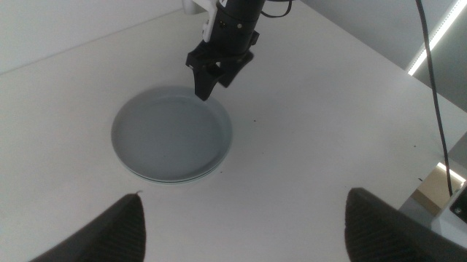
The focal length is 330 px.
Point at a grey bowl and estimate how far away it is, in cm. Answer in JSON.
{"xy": [170, 135], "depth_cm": 53.9}
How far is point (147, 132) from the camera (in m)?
0.536
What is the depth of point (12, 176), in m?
0.474
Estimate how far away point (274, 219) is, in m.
0.474
